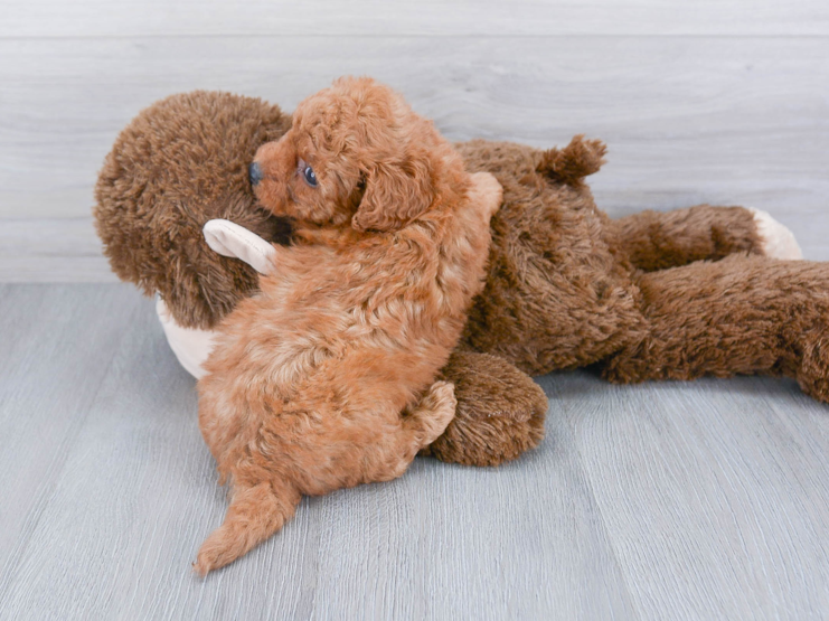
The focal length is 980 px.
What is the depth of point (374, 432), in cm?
55.7
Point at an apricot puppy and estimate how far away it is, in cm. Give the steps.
Pixel: (342, 310)
Edge pixels: (222, 565), (410, 109)
Span in the image = sqrt((410 - 222)^2 + (565 - 109)^2) = 493 px
Real span ≈ 28.3 cm
Depth = focal length * real span / span in the image = 980 * 28.3 / 493 = 56.3 cm
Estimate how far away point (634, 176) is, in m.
0.77
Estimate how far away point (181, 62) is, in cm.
74.0
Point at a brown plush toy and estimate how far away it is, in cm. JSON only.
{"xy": [531, 276], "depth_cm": 63.1}
